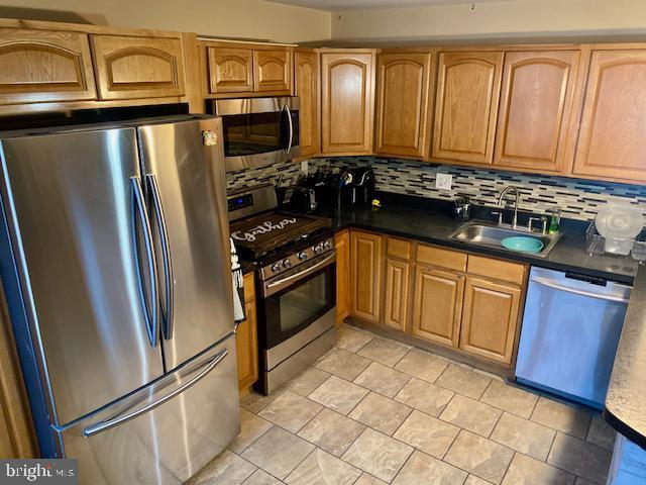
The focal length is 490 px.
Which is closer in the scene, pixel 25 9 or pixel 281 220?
pixel 25 9

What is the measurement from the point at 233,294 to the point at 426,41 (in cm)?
227

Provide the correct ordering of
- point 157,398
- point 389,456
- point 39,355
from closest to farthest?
1. point 39,355
2. point 157,398
3. point 389,456

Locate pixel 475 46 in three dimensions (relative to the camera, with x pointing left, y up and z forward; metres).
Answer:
(-0.92, 1.17, 2.96)

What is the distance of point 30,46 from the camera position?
5.61ft

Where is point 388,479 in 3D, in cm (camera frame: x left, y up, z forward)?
(-31, -114, 238)

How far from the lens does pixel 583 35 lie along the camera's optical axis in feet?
9.55

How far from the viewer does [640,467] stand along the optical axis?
148cm

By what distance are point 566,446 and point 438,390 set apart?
744mm

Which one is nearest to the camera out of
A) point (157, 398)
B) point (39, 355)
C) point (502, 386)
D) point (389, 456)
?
point (39, 355)

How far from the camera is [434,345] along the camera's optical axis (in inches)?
134

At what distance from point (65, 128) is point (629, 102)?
269 centimetres

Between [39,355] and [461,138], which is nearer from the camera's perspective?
[39,355]

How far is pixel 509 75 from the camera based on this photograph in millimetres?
2902

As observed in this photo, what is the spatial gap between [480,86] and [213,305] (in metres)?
2.06

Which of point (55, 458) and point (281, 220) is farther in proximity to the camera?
point (281, 220)

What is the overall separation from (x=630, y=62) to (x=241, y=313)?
239cm

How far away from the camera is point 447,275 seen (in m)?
3.16

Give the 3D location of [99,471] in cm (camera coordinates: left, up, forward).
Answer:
(87, -89, 192)

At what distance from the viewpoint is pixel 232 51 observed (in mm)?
2598

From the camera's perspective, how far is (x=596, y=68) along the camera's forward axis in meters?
2.65

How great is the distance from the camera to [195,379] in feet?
7.23

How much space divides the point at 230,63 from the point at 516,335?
7.50 feet
